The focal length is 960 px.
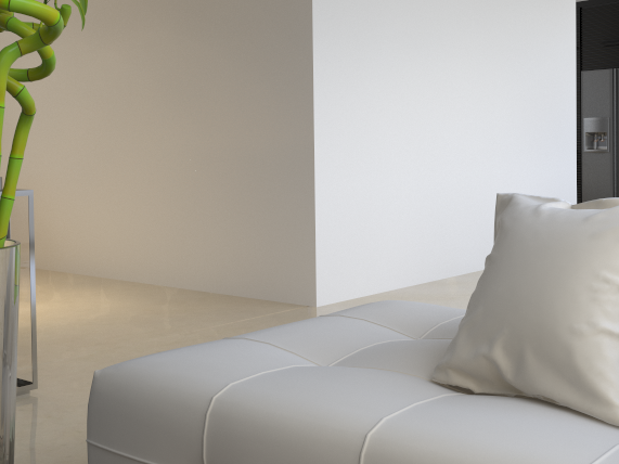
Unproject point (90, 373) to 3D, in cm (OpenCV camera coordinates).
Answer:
(-101, 65, 445)

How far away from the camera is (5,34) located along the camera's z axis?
26.6 ft

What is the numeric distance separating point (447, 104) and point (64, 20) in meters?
6.05

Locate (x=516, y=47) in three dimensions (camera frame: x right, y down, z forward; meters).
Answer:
(1.72, -1.54, 8.00)

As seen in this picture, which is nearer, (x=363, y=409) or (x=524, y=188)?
(x=363, y=409)

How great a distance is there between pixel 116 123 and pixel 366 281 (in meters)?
2.30

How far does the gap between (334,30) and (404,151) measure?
112 centimetres

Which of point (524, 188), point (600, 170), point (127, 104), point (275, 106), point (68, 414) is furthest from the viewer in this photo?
point (600, 170)

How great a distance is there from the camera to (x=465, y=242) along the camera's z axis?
751 centimetres

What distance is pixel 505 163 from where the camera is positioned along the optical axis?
7944 millimetres

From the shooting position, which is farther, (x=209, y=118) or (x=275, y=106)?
(x=209, y=118)

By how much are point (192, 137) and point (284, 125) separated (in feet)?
2.84

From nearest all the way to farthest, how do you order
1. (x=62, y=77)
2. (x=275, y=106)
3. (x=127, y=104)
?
(x=275, y=106) < (x=127, y=104) < (x=62, y=77)

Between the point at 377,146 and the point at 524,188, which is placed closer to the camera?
the point at 377,146

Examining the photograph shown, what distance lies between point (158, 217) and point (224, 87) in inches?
45.6

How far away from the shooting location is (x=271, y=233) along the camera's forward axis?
20.7ft

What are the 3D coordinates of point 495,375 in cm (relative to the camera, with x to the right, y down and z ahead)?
(43, 33, 227)

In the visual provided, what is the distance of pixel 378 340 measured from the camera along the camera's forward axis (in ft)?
9.47

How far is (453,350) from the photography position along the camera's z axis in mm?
2339

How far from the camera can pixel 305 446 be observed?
212 cm

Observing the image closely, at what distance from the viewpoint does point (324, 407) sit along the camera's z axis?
2.18 metres

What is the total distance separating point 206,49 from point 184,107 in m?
0.46

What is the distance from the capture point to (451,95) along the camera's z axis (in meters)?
7.25
